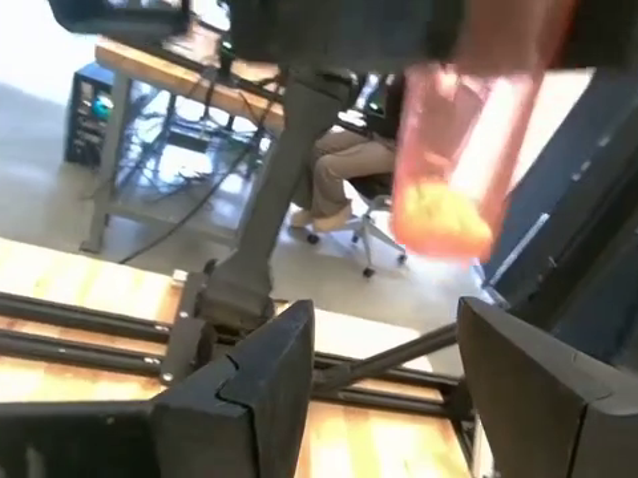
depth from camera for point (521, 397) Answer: Its depth is about 0.072 m.
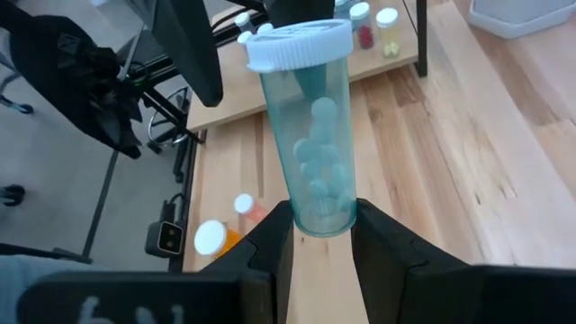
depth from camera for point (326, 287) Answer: Its depth is about 0.348 m.
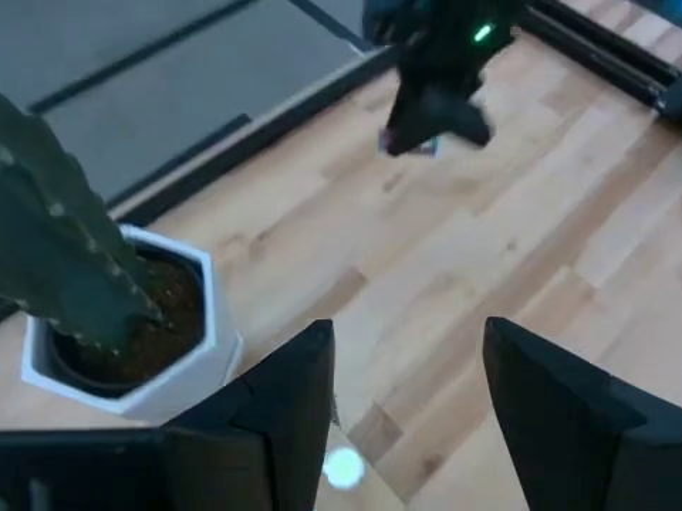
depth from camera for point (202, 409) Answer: Its depth is about 0.066 m.
